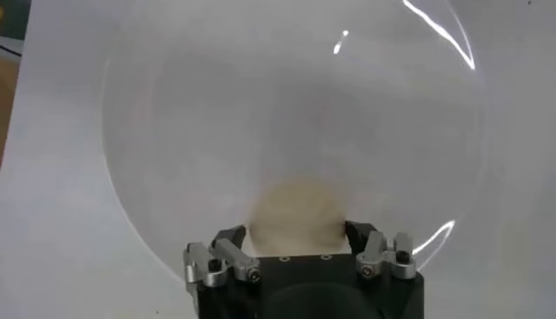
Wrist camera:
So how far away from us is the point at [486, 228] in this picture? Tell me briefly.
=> The camera is 0.272 m from the point at [486, 228].
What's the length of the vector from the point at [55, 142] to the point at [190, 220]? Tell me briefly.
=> Best guess: 0.126 m.
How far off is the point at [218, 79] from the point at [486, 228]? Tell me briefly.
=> ~0.286 m
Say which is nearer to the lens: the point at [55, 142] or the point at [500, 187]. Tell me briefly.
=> I'd say the point at [55, 142].
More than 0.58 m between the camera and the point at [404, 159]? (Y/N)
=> N
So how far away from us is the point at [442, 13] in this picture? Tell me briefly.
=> I'd say 0.257 m.
